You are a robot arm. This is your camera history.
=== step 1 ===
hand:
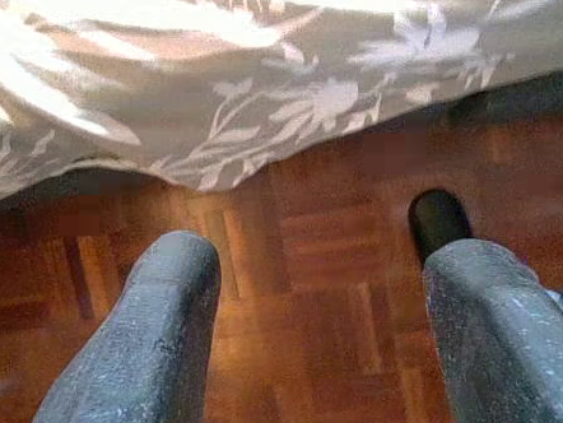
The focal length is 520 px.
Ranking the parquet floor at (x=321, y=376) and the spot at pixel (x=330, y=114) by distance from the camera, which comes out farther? The parquet floor at (x=321, y=376) is farther.
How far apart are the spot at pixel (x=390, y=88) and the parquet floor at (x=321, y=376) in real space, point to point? roughly 49.9 centimetres
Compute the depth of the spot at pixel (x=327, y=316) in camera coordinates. Roughly 71.9 centimetres.
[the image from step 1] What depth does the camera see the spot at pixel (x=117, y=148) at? The depth is 32.8 centimetres.
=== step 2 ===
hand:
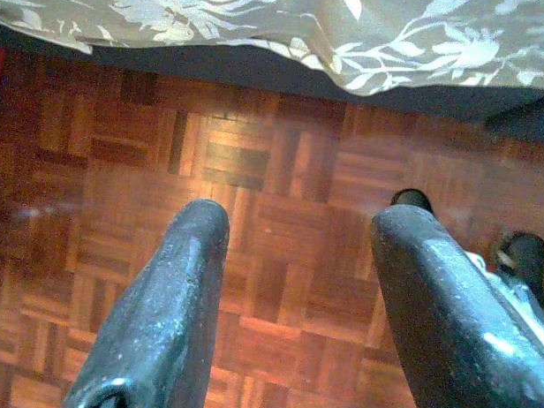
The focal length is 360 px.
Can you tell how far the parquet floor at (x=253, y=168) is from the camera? I'd say 71.2 centimetres.
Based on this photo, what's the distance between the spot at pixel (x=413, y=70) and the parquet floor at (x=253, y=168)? It comes to 40.0 centimetres.
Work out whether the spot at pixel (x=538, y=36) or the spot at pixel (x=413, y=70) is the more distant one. It would be the spot at pixel (x=413, y=70).
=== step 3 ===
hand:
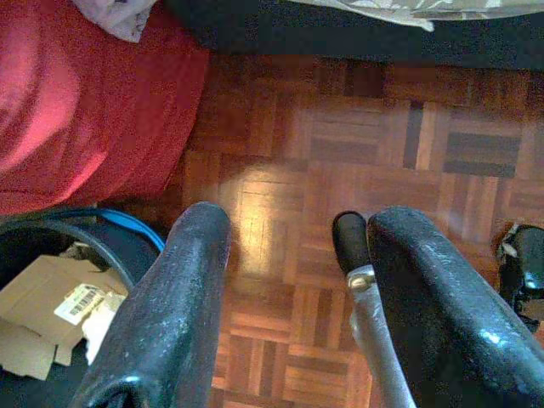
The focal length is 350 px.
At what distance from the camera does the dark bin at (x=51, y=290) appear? Estimated at 52.4 centimetres.
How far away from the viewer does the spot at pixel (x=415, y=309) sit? 7.2 centimetres or so.
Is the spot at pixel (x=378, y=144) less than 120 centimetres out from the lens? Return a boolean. True
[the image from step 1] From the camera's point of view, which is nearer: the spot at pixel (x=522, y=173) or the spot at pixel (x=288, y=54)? the spot at pixel (x=288, y=54)
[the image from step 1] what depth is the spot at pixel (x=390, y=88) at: 34.6 centimetres or so.
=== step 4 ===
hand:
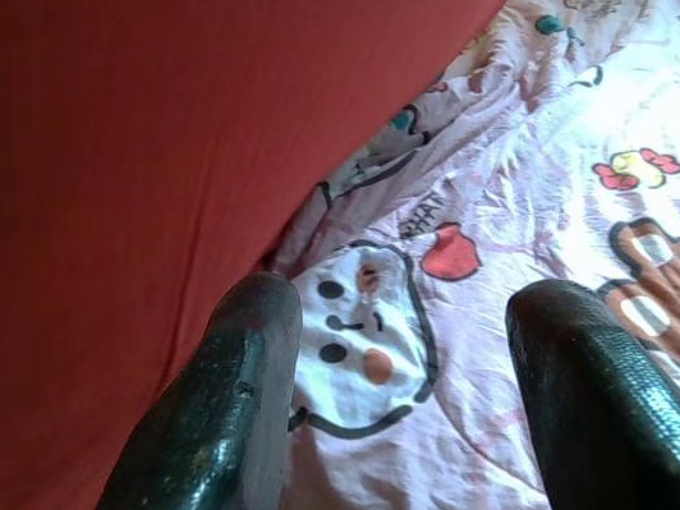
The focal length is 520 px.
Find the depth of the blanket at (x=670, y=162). It's about 59.6 centimetres away.
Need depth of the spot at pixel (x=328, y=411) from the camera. The spot at pixel (x=328, y=411) sits about 39.2 centimetres away.
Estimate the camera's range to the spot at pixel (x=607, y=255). I'd estimate 49.5 centimetres.
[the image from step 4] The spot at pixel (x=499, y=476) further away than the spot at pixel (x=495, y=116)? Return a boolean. False
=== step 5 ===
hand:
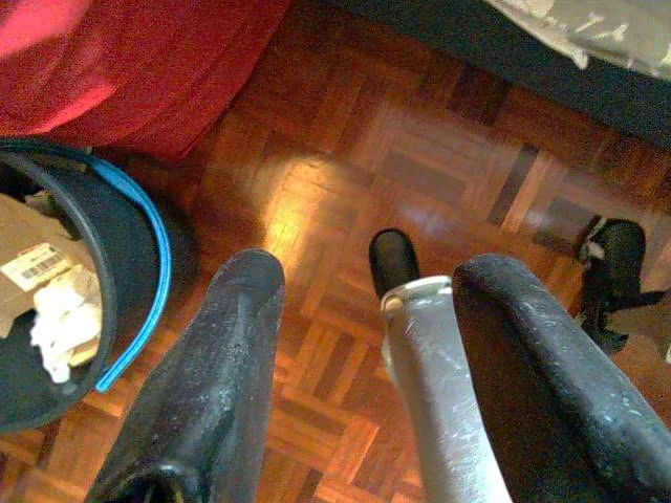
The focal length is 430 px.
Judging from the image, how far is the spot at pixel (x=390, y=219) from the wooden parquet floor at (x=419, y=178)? Roughly 7.4 centimetres.
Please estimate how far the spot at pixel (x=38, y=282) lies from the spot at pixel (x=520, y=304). Just about 60.8 centimetres.
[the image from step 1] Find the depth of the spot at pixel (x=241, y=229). 72.7 centimetres from the camera.
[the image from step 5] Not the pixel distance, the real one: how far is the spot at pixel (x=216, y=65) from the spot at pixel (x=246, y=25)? They're about 6.6 centimetres apart.
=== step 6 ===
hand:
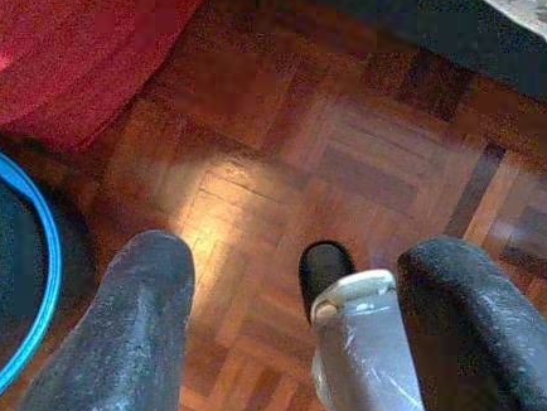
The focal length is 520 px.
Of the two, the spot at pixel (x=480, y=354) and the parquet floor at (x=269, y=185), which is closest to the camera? The spot at pixel (x=480, y=354) is the nearer one.
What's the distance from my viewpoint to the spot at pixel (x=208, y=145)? That's 65.0 centimetres.
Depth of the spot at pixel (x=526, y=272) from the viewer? 63.0 centimetres, roughly.
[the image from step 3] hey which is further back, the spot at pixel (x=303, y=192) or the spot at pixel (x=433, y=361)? The spot at pixel (x=303, y=192) is deeper.
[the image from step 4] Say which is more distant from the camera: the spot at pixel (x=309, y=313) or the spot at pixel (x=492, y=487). That's the spot at pixel (x=309, y=313).
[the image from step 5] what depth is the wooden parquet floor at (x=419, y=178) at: Roughly 62.8 centimetres from the viewpoint.
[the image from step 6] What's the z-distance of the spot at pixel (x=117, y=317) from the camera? Close to 6.6 centimetres.
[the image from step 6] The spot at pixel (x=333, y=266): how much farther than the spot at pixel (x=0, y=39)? Close to 22.3 centimetres.
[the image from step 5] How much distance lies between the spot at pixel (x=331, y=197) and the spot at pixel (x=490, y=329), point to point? Around 57.3 centimetres, point to point.
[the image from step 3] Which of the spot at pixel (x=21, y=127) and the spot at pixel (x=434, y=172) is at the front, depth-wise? The spot at pixel (x=21, y=127) is nearer.
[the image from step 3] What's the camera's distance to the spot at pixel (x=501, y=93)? It's roughly 61.4 centimetres from the lens.
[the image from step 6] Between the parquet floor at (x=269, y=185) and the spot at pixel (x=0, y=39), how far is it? Best guess: 34.4 centimetres.
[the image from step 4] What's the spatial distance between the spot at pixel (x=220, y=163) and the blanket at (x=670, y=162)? Just about 61.4 centimetres.
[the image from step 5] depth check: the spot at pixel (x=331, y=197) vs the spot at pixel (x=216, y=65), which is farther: The farther one is the spot at pixel (x=331, y=197).
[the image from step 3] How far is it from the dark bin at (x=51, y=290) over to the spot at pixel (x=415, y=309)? It comes to 59.0 centimetres.
